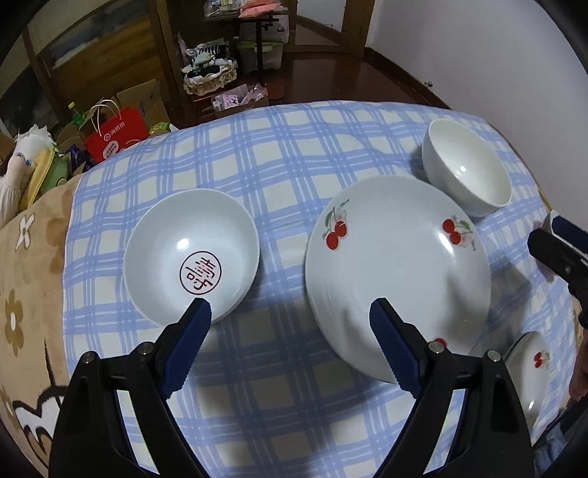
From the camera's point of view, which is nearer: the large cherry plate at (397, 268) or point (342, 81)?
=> large cherry plate at (397, 268)
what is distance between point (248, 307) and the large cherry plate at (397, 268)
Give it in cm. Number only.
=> 13.7
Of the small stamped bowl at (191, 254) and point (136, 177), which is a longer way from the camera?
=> point (136, 177)
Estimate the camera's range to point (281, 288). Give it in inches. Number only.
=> 7.4
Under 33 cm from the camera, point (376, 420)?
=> Yep
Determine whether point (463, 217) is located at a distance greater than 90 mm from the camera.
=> Yep
